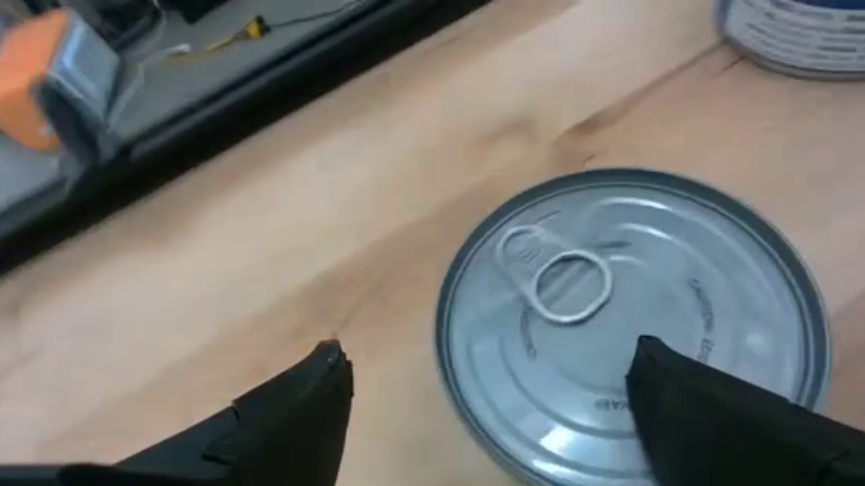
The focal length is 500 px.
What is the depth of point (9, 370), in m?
0.207
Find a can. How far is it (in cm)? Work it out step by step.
Pixel: (620, 255)
Edge pixels: (474, 436), (772, 227)
Size in pixels = √((772 - 474)² + (436 - 227)²) = 364 px
Real size ≈ 8.6 cm
Depth = focal length · real size / size in pixels = 500 · 8.6 / 364 = 11.8 cm
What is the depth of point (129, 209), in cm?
23.7
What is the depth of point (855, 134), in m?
0.161
